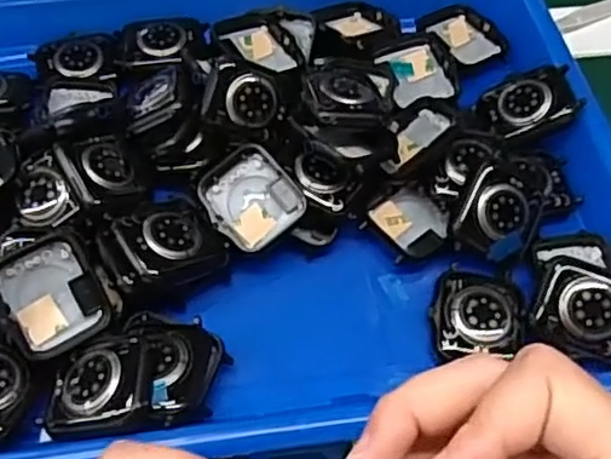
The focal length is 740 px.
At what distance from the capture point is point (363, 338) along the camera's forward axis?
0.315 m

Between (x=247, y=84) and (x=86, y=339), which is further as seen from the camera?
(x=247, y=84)

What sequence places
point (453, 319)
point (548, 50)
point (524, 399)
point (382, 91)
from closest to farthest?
point (524, 399), point (453, 319), point (382, 91), point (548, 50)

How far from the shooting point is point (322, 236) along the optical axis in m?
0.327

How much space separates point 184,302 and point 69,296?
47 millimetres

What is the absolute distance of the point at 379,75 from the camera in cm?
35.4

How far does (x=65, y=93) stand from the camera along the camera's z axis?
351 mm

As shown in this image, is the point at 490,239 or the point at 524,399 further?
the point at 490,239

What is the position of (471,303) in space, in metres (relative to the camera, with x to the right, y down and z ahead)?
(0.067, 0.030, 0.309)

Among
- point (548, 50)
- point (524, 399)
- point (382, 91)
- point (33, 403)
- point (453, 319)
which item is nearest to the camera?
point (524, 399)

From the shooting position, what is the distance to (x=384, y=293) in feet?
1.065

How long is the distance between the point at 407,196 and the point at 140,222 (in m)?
0.125

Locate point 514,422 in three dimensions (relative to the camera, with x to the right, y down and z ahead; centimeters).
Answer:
(5.1, 4.7, 18.9)

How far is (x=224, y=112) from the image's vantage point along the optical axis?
32.5cm

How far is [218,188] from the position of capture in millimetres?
320

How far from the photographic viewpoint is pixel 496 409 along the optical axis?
191 millimetres

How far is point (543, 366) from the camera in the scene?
0.629 feet

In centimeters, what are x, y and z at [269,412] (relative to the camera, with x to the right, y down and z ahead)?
(-1.5, 7.1, 29.3)

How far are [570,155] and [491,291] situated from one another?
0.290 ft

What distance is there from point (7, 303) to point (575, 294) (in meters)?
0.221

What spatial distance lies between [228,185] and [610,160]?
17.2 centimetres

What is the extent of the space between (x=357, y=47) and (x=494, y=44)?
88 millimetres

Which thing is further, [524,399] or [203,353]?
[203,353]
